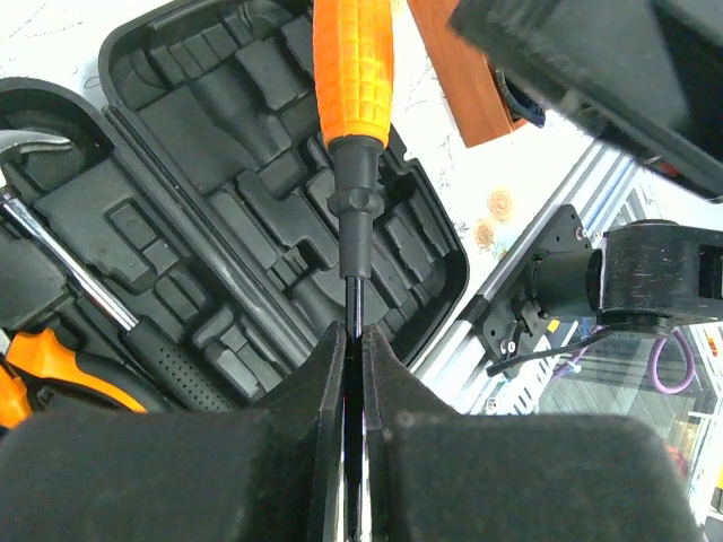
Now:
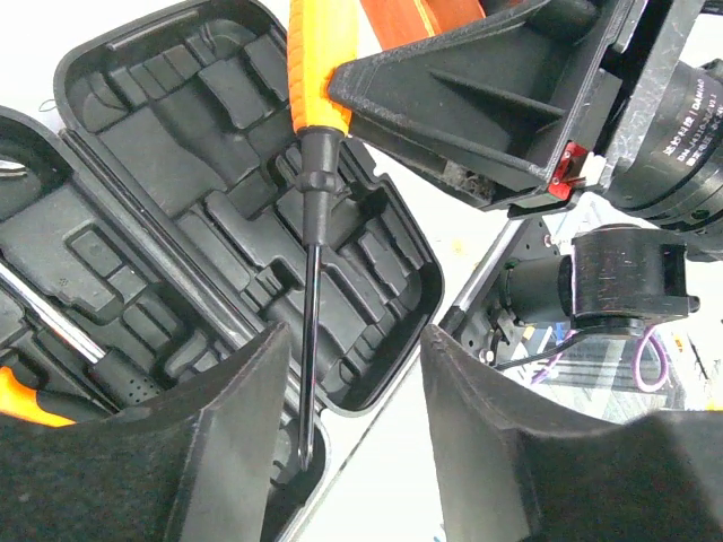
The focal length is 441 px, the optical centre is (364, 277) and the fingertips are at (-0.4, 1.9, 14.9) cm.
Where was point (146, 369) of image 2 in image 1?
[175, 339]
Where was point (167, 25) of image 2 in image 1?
[207, 5]
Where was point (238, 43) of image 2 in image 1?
[275, 23]
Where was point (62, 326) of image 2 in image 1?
[100, 294]
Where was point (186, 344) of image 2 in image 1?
[214, 318]
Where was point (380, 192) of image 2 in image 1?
[409, 177]
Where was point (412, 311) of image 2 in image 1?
[435, 297]
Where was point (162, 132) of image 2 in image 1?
[198, 111]
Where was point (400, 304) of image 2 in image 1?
[423, 290]
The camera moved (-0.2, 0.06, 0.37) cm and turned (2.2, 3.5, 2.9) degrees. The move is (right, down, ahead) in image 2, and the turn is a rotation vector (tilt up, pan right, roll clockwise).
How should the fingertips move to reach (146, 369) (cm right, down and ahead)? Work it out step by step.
In image 1: (175, 339)
Lens distortion: small
With the camera's turn undone = (175, 339) rotated by (-2.2, -3.5, -2.9) degrees = (145, 369)
Shift in x = 145 - 146 = -1 px, too small to triangulate
Estimated depth ≈ 22.5 cm
Right of the camera = (x - centre x) * depth / focal length = (146 - 364) * 22.5 / 441 = -11.1 cm
Down from the camera = (y - centre y) * depth / focal length = (369 - 277) * 22.5 / 441 = 4.7 cm
Offset = (right, down, depth) - fingertips = (-11.1, 4.7, 22.5) - (-0.4, 1.9, 14.9) = (-10.7, 2.8, 7.6) cm
Between the fingers? no
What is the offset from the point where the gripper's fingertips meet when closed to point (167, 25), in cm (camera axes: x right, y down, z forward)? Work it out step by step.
In image 1: (207, 5)
Lens distortion: small
With the camera's turn undone = (207, 5) rotated by (-2.2, -3.5, -2.9) degrees = (167, 30)
Shift in y = 30 - 25 = 5 px, too small to triangulate
Estimated depth ≈ 23.3 cm
Right of the camera ≈ -10.6 cm
Down from the camera ≈ -13.5 cm
Offset = (right, down, depth) - fingertips = (-10.6, -13.5, 23.3) - (-0.4, 1.9, 14.9) = (-10.2, -15.4, 8.4) cm
Between the fingers? no
